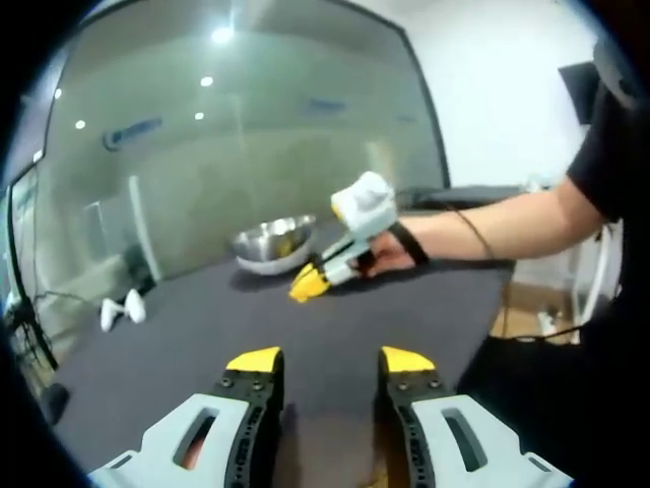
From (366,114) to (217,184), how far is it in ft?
2.519

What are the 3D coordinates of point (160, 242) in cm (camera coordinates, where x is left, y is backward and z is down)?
(56.0, -54.5, -1.2)

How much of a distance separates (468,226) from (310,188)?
2.169 ft

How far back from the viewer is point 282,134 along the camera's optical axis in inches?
28.48

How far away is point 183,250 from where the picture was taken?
0.596 metres

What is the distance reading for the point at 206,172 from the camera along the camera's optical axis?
0.599m

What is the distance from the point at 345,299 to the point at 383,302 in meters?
0.053

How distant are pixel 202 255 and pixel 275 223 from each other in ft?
1.107

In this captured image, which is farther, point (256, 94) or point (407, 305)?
point (256, 94)

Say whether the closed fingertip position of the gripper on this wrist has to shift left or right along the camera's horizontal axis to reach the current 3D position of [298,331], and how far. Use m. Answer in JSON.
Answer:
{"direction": "left", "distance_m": 0.036}

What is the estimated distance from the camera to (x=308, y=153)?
792 millimetres

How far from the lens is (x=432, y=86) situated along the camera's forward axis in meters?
1.148

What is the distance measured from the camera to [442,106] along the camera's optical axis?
1.164 metres

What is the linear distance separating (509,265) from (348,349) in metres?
0.267

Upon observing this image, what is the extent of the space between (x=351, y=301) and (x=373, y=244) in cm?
8.0

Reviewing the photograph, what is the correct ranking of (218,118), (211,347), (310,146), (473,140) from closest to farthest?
(211,347) < (218,118) < (310,146) < (473,140)

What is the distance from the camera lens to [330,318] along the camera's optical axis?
24.5 centimetres

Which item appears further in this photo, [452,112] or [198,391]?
[452,112]

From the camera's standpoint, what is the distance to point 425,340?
17.4cm

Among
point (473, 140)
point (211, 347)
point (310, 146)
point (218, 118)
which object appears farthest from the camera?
point (473, 140)

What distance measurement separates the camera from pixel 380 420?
0.356ft

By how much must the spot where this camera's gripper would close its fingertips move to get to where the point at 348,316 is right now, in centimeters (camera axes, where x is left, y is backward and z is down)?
(-2.3, -11.8, 3.2)

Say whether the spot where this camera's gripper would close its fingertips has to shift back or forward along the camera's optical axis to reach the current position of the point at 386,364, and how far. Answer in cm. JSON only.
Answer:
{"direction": "back", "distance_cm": 3.9}

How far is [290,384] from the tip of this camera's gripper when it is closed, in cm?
8.2

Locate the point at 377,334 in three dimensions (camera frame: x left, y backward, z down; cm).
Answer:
(-4.6, -20.0, 8.9)

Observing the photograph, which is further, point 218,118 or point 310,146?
point 310,146

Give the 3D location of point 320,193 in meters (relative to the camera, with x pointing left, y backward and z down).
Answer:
(0.044, -0.849, -0.210)
